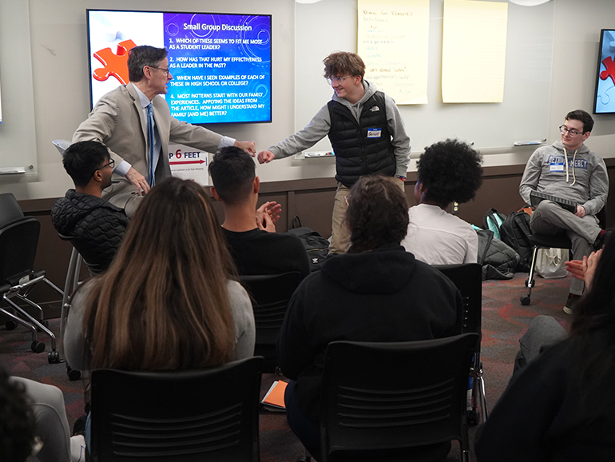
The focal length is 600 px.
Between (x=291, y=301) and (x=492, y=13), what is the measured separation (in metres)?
4.75

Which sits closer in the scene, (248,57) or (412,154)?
(248,57)

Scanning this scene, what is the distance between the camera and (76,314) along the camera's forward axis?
1.64 meters

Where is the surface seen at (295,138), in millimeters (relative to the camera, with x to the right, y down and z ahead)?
(-91, -677, 4406)

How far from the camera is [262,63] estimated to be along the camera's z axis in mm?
4656

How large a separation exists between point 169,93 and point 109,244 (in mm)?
1974

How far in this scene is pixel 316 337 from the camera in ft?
5.49

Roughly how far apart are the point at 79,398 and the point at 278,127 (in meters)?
2.69

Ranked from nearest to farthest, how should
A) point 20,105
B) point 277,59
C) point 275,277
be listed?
point 275,277, point 20,105, point 277,59

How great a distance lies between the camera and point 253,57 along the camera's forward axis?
15.1 feet

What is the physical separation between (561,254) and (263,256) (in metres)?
3.75

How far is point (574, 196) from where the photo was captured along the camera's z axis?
4816 mm

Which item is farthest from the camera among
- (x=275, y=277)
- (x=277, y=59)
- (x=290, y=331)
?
(x=277, y=59)

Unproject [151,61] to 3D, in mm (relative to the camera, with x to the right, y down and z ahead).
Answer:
(-929, -1010, 3576)

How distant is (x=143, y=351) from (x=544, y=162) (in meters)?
4.25

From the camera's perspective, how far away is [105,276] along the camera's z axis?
5.12 ft

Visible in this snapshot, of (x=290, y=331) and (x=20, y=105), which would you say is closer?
(x=290, y=331)

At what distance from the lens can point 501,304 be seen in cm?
454

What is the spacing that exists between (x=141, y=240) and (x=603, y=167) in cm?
432

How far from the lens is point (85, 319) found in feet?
5.10

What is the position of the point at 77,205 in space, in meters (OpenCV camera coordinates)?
(-1.11, -0.12, 2.88)

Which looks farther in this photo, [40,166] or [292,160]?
[292,160]

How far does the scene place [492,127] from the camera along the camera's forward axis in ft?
19.1
